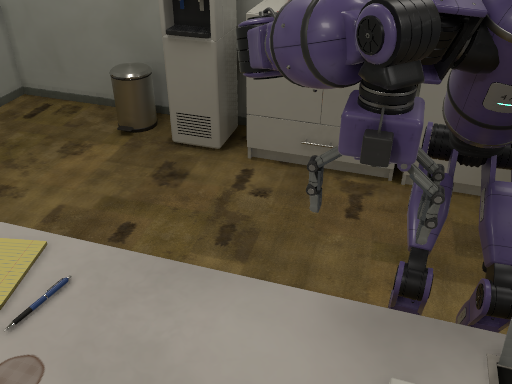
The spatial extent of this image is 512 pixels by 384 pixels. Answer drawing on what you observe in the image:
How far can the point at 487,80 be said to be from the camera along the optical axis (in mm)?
1014

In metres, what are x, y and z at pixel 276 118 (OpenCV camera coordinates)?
(0.108, -0.387, 2.571)

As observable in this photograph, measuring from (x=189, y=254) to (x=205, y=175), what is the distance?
648 millimetres

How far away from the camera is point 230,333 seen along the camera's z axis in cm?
77.3

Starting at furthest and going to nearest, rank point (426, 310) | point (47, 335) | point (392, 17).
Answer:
point (426, 310)
point (47, 335)
point (392, 17)

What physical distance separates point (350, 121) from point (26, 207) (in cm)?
218.8

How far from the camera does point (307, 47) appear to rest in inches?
22.56

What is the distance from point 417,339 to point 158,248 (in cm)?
150.4

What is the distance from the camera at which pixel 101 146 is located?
9.484 ft

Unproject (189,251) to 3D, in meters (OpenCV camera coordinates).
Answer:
(-0.285, 0.255, 2.094)

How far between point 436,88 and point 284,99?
0.729 meters

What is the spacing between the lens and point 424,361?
2.396 feet

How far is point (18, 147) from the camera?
2875 millimetres

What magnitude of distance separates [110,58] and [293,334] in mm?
2846

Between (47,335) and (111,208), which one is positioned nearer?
(47,335)

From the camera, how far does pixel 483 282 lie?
4.077 feet

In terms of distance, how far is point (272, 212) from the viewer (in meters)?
2.337

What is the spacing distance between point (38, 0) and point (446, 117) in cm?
285.0

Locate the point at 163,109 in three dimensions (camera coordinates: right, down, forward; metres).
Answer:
(-0.618, -0.551, 3.264)

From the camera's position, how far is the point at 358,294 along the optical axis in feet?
6.185

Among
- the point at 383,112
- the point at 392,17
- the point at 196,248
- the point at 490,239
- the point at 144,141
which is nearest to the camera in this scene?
the point at 392,17

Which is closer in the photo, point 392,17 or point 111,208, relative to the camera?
point 392,17

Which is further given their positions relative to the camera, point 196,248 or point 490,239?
point 196,248
